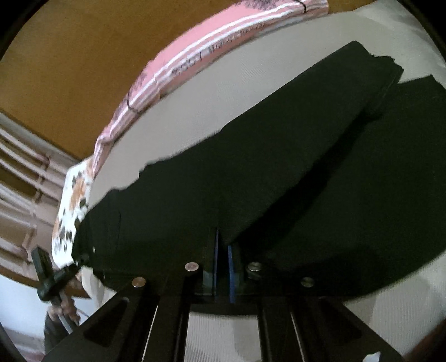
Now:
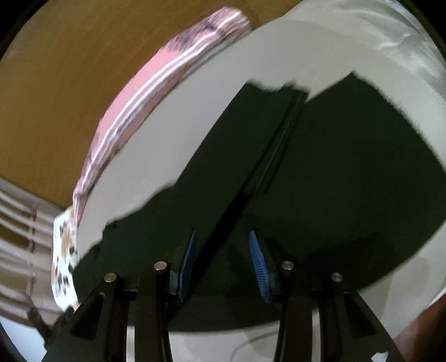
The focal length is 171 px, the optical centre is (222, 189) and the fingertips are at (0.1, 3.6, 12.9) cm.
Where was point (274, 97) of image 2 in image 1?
[377, 61]
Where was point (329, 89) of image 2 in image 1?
[415, 81]
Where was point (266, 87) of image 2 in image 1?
[369, 51]
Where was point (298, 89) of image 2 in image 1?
[396, 63]
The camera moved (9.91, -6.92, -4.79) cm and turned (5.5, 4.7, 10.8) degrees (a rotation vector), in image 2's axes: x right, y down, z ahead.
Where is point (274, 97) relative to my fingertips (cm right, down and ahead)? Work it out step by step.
Match in image 1: (377, 61)
Lens distortion: too large to triangulate
Estimated depth ≈ 18.6 cm
Right of the camera ≈ 6.6 cm
Down from the camera ≈ -11.5 cm
From the fingertips = (right, down, depth) - fingertips = (6.6, -11.5, 18.6) - (0.1, 3.6, 12.9) = (6.5, -15.1, 5.7) cm
If I closed now, would that point be between the fingertips? no
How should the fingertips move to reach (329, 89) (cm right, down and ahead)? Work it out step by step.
Match in image 1: (415, 81)
Lens distortion: too large to triangulate
Estimated depth ≈ 15.0 cm
Right of the camera ≈ 12.9 cm
Down from the camera ≈ -12.0 cm
From the fingertips = (right, down, depth) - fingertips = (12.9, -12.0, 15.0) - (0.1, 3.6, 12.9) = (12.8, -15.6, 2.1) cm
If I closed now, would that point be between the fingertips? no
